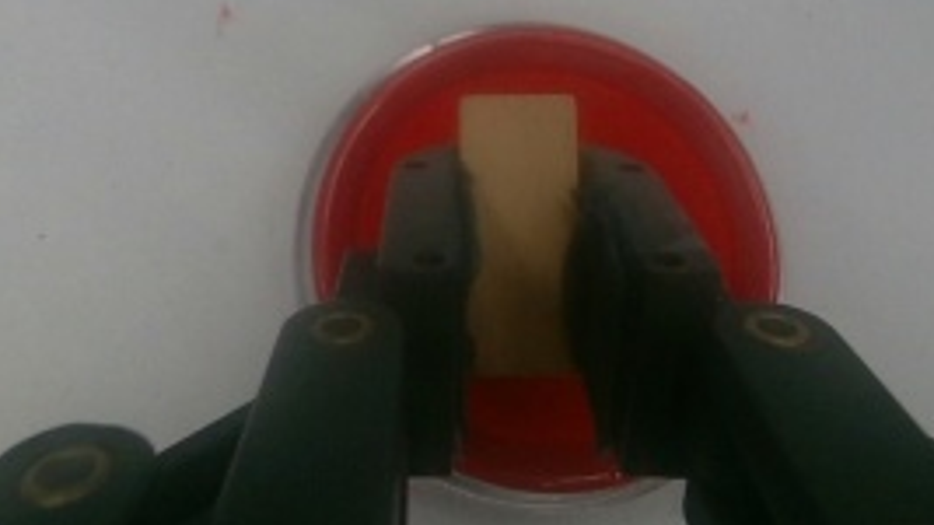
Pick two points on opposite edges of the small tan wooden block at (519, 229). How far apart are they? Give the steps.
True size ≈ 3.5 cm
Edge pixels: (519, 96), (519, 372)
Apparent size = 372 - 96 = 276 px
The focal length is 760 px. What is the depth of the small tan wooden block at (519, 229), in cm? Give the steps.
Depth = focal length · true size / apparent size = 760 · 3.5 / 276 = 9.6 cm
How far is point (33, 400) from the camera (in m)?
0.119
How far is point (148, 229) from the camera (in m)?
0.129
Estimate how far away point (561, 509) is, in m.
0.123
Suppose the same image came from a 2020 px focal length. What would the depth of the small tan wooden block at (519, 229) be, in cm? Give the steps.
Depth = focal length · true size / apparent size = 2020 · 3.5 / 276 = 25.6 cm
